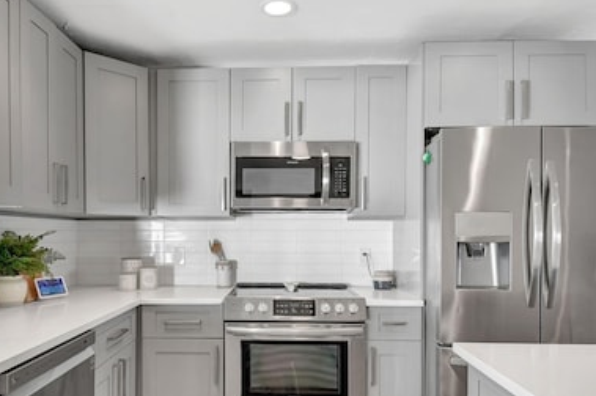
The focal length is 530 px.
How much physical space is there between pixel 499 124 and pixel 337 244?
123 cm

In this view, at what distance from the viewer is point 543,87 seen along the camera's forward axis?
3086 millimetres

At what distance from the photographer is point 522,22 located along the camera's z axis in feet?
9.75

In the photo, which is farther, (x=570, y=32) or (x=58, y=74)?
(x=570, y=32)

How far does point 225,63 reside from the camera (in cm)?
348

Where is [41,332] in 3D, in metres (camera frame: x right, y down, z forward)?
(-0.92, 0.48, 1.79)

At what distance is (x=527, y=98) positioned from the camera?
3.07 meters

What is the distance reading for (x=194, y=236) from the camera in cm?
357

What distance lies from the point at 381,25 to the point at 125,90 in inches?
59.7

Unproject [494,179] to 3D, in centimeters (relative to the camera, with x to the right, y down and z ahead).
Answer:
(98, -8, 274)

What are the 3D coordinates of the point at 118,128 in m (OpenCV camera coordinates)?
(-1.07, -0.41, 3.12)

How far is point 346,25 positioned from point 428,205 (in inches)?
41.3

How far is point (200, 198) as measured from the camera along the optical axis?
3.30m

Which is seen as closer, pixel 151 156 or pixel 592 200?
pixel 592 200

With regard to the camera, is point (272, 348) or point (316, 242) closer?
point (272, 348)

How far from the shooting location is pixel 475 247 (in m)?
2.78

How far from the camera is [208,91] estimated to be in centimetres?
334

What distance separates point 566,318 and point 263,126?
198cm

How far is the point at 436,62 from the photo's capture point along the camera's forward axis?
3.06m

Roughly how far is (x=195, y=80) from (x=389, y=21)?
3.98ft

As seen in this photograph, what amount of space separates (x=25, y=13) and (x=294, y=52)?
1.54m
